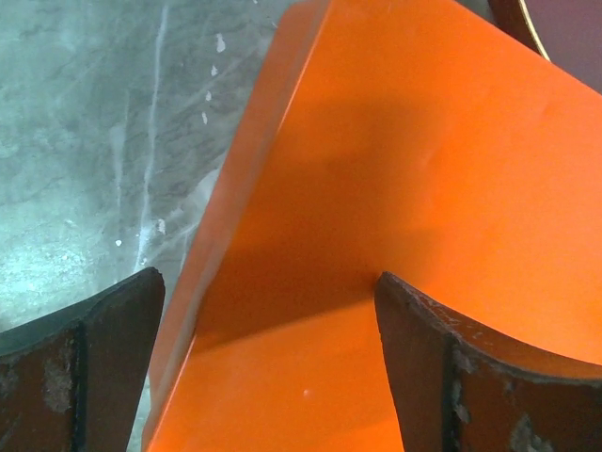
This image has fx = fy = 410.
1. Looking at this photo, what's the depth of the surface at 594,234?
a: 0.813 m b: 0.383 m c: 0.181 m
c
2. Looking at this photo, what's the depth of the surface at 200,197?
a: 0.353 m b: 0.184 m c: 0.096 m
b
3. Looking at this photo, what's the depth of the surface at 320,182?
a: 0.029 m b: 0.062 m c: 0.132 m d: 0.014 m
c
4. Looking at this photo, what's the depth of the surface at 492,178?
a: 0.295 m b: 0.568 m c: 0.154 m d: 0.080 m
c
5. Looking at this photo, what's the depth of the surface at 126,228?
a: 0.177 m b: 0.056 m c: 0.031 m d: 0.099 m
a
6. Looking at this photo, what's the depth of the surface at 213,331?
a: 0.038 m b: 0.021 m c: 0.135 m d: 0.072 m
c
